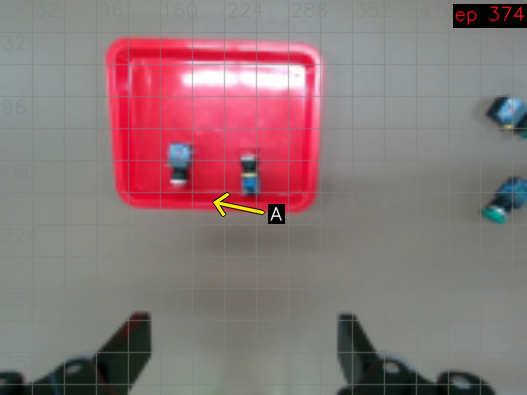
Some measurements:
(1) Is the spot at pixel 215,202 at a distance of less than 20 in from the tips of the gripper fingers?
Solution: yes
